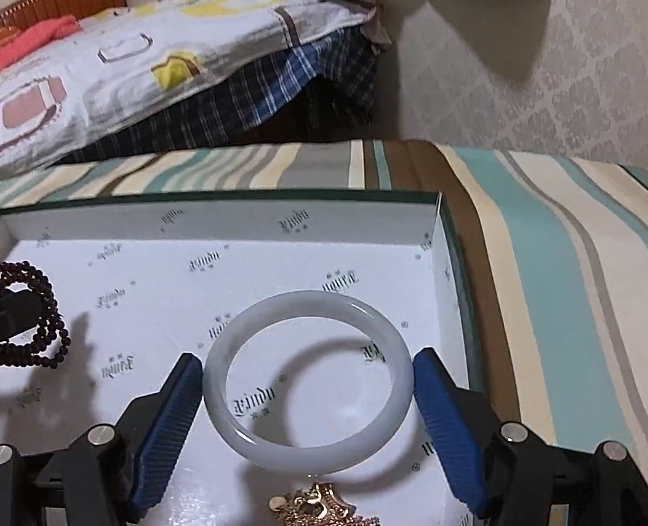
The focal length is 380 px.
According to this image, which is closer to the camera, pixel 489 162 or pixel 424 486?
pixel 424 486

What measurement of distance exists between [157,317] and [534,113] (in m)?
0.70

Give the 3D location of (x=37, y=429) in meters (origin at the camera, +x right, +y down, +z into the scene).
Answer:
(-0.139, 0.082, 0.131)

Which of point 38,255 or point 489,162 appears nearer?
point 38,255

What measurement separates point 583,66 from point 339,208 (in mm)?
583

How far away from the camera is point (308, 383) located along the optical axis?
0.495ft

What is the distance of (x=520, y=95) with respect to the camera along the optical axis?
58.4 cm

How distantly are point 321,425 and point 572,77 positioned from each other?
0.67 meters

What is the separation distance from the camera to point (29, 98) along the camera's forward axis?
1.556ft

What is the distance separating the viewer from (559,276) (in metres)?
0.17

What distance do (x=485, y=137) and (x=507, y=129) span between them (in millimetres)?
62

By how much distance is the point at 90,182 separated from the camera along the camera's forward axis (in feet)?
1.00

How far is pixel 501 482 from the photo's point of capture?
6.2cm

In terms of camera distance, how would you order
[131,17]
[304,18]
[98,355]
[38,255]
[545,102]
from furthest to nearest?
[131,17] > [304,18] > [545,102] > [38,255] > [98,355]

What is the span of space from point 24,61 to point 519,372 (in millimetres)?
1738

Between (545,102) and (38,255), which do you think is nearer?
(38,255)

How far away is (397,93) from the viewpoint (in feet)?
2.69

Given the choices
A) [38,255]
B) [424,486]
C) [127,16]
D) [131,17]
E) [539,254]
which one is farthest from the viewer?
[127,16]

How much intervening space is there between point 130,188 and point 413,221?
0.21 meters

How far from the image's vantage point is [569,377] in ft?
0.45

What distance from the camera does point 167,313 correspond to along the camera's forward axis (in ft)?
0.59

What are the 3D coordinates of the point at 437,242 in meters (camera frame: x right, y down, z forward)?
(0.058, -0.010, 0.186)

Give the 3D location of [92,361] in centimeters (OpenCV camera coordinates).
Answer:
(-11.7, 5.0, 16.0)
